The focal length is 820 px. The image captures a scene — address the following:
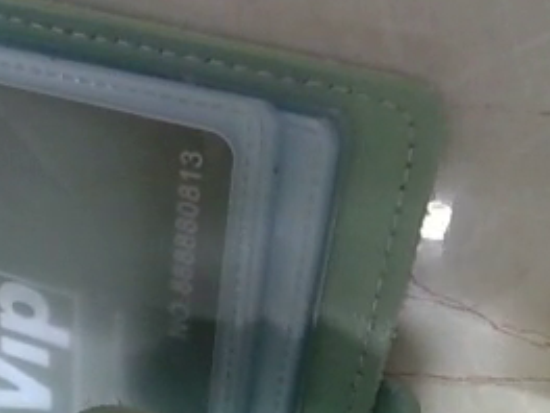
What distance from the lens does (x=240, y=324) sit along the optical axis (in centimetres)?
10.7

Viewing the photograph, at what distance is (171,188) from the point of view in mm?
100

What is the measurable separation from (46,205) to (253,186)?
29mm

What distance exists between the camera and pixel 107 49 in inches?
4.08

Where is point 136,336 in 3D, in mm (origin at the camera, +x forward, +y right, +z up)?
(112, -19, -18)

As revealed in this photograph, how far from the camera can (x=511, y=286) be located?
102 millimetres

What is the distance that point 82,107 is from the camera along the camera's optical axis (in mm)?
99

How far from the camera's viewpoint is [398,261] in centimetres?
10.5

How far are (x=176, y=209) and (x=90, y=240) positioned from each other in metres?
0.014

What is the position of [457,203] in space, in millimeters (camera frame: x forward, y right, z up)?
(100, 22, 0)

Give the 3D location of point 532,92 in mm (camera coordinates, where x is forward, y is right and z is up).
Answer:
(91, 28, 13)

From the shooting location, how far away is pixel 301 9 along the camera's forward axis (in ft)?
0.313

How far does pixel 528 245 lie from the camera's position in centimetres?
9.9

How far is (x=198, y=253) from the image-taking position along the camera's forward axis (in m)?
0.104

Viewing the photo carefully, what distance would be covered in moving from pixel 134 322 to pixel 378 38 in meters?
0.050
